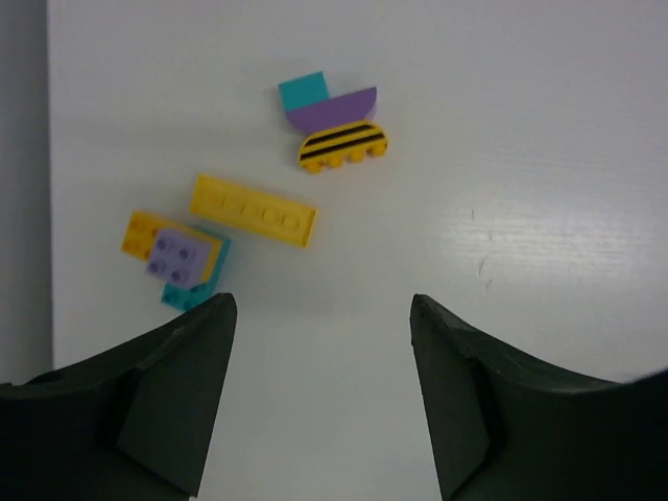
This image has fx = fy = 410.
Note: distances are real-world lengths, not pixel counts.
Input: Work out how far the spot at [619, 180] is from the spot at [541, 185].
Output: 5.3 centimeters
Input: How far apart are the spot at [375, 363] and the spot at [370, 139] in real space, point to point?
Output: 16.9 centimeters
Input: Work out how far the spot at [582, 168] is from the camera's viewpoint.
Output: 28.7 centimeters
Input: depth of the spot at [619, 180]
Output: 28.5 centimeters
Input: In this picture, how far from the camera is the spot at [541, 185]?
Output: 29.1 centimeters
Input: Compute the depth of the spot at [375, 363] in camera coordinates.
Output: 32.0 centimeters
